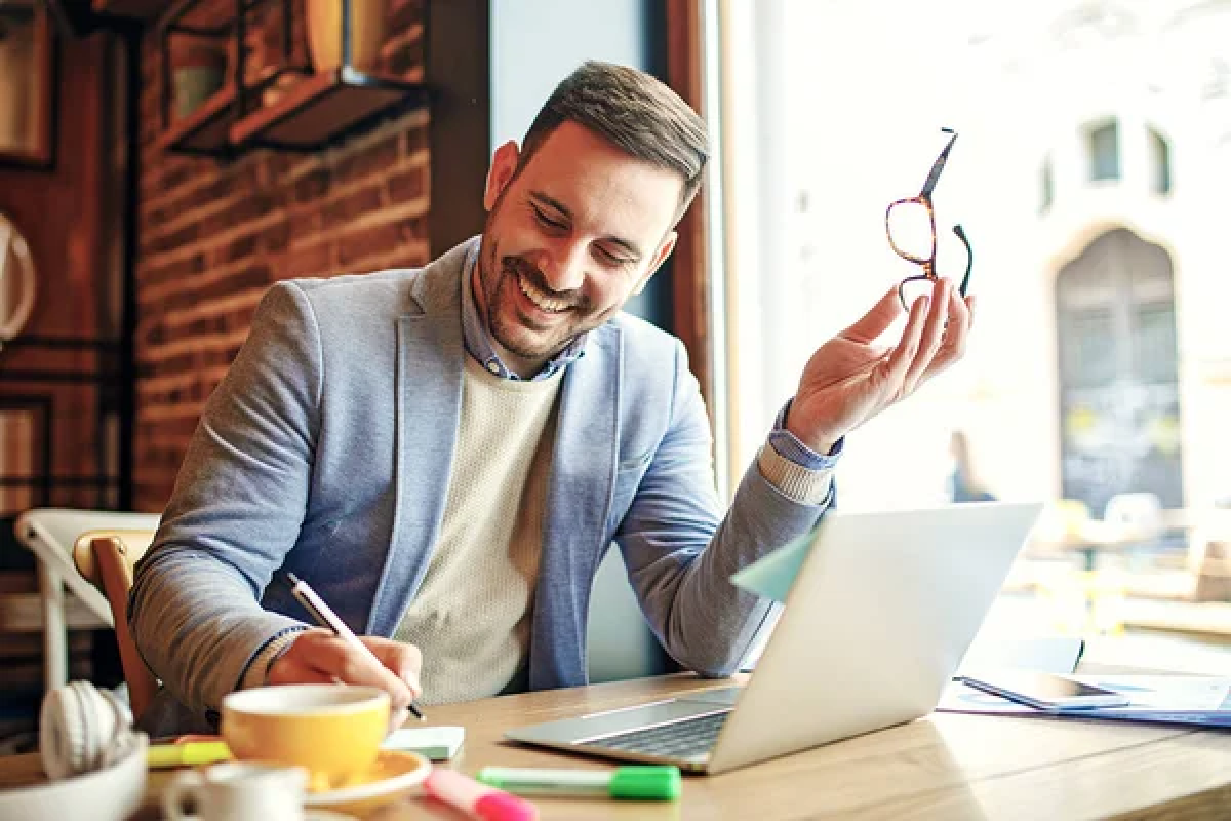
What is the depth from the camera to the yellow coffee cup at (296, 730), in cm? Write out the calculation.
Edges: (221, 732), (388, 732)
True size across the line of sight ≈ 10.4 cm
Apparent size = 388 − 221 = 167 px
Focal length ≈ 1260 px
Distance = focal length × true size / apparent size = 1260 × 10.4 / 167 = 78.5 cm
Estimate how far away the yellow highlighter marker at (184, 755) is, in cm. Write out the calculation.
Edges: (146, 757), (230, 751)
True size across the line of sight ≈ 6.1 cm
Apparent size = √((230 − 146)² + (757 − 751)²) = 84 px
Distance = focal length × true size / apparent size = 1260 × 6.1 / 84 = 91.5 cm
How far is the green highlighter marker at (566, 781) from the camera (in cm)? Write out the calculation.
Edges: (478, 780), (682, 780)
True size across the line of sight ≈ 13.9 cm
Apparent size = 682 − 478 = 204 px
Distance = focal length × true size / apparent size = 1260 × 13.9 / 204 = 85.9 cm
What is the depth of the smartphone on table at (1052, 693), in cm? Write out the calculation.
Edges: (957, 680), (1129, 700)
True size across the line of sight ≈ 16.8 cm
Apparent size = √((1129 − 957)² + (700 − 680)²) = 173 px
Distance = focal length × true size / apparent size = 1260 × 16.8 / 173 = 122.4 cm
